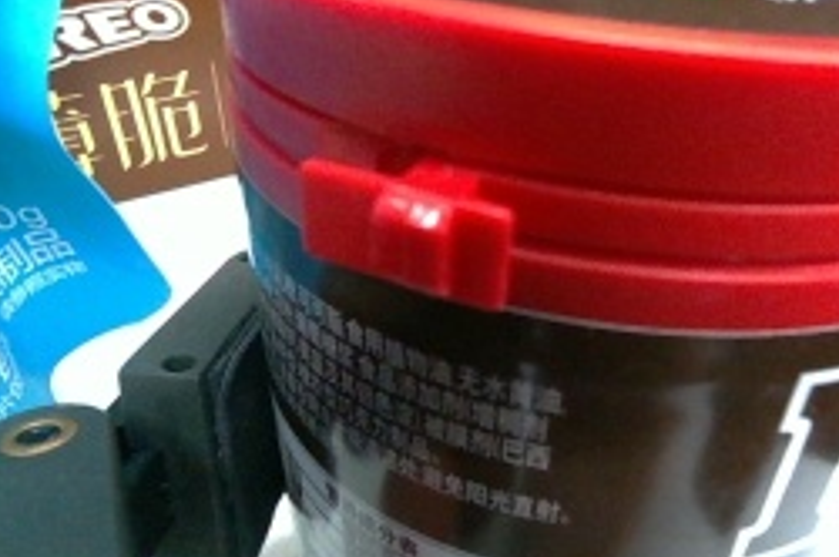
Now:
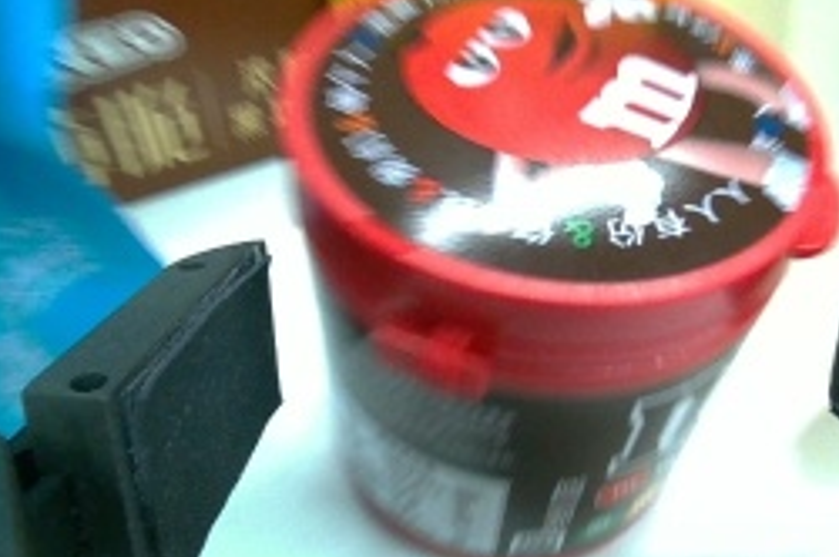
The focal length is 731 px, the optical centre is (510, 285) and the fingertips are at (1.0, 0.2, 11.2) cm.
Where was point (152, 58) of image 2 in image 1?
[150, 35]
